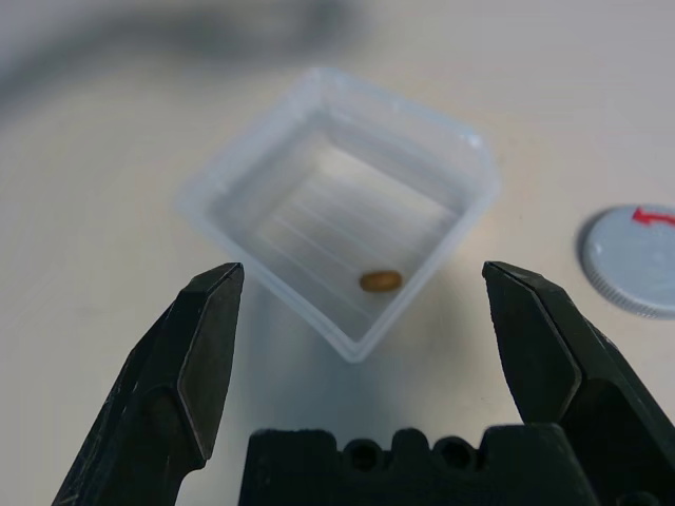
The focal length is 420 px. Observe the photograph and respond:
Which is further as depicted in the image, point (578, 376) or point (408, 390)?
point (408, 390)

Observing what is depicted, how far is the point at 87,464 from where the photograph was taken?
0.064 metres

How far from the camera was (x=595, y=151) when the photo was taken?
0.706 feet

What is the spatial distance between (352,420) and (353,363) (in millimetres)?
24

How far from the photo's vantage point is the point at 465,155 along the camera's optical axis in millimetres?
223

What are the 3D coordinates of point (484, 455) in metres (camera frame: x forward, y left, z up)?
(0.061, -0.023, -0.030)

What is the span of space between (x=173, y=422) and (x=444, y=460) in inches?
1.96

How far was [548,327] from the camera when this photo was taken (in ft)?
0.298

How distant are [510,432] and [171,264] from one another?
211 mm

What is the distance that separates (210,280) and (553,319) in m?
0.082

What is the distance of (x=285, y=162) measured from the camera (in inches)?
10.12

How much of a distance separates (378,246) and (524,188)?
3.19 inches

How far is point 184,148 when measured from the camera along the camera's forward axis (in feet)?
0.937

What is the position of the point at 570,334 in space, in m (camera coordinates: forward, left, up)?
(0.087, -0.050, -0.018)

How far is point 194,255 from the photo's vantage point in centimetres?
23.6

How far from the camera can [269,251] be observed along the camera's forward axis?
0.224 meters

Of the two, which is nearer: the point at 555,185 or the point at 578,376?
the point at 578,376

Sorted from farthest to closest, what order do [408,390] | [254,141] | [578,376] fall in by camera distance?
[254,141], [408,390], [578,376]

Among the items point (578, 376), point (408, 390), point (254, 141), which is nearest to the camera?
point (578, 376)

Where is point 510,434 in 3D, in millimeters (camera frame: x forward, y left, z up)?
(62, -27, -28)

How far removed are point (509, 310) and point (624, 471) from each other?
4.5 cm

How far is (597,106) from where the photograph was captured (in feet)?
0.751
